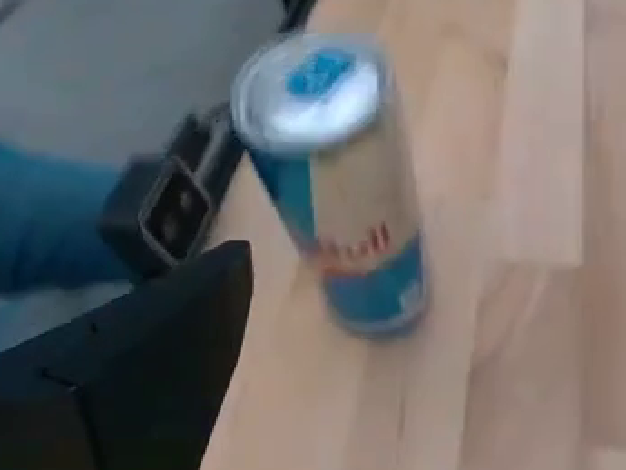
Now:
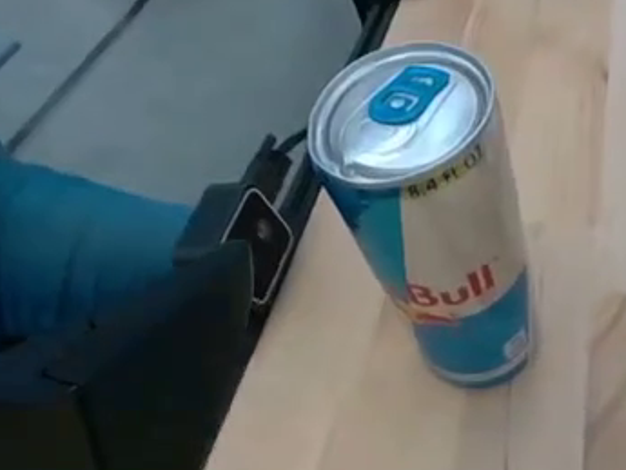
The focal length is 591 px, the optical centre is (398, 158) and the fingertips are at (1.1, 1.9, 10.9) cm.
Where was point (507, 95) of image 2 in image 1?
[415, 81]
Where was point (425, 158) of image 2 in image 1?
[332, 131]
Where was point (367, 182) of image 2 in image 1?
[284, 148]
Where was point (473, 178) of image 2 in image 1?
[373, 150]
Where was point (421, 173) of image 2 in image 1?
[330, 143]
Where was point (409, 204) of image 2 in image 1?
[317, 169]
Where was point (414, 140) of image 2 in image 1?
[323, 115]
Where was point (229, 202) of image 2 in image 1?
[155, 172]
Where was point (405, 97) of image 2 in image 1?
[316, 77]
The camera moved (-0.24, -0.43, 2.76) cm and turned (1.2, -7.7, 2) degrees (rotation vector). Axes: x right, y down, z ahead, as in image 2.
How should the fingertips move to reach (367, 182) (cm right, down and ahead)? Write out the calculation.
Same point in image 1: (284, 148)
Lens distortion: small
Corrected for the turn = (284, 148) rotated by (-1.2, 7.7, -2) degrees = (365, 163)
Disparity in y = 163 - 182 = -19 px
Pixels from centre = 163 - 158 = 5 px
Depth = (focal length × move down - pixels from centre × move ahead) / disparity = (591 × (-0.43) - 5 × 2.76) / (-19) = (-254.13 - 13.8) / (-19) = -267.93 / (-19) = 14.1 cm
Right of the camera = (x - centre x) × depth / focal length = (367 - 398) × 14.1 / 591 = -0.7 cm
Down from the camera = (y - centre y) × depth / focal length = (182 - 158) × 14.1 / 591 = 0.6 cm
From the fingertips = (right, down, depth) - fingertips = (-0.7, 0.6, 14.1) - (1.1, 1.9, 10.9) = (-1.8, -1.3, 3.2) cm
Between the fingers? no
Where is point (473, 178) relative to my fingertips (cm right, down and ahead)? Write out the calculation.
Same point in image 1: (373, 150)
Lens distortion: small
Corrected for the turn = (373, 150) rotated by (-1.2, 7.7, -2) degrees = (453, 162)
Disparity in x = 453 - 473 = -20 px
Pixels from centre = 453 - 398 = 55 px
Depth = (focal length × move right - pixels from centre × move ahead) / disparity = (591 × (-0.24) - 55 × 2.76) / (-20) = (-141.84 - 151.8) / (-20) = -293.64 / (-20) = 14.7 cm
Right of the camera = (x - centre x) × depth / focal length = (473 - 398) × 14.7 / 591 = 1.9 cm
Down from the camera = (y - centre y) × depth / focal length = (178 - 158) × 14.7 / 591 = 0.5 cm
From the fingertips = (right, down, depth) - fingertips = (1.9, 0.5, 14.7) - (1.1, 1.9, 10.9) = (0.8, -1.4, 3.8) cm
Between the fingers? no
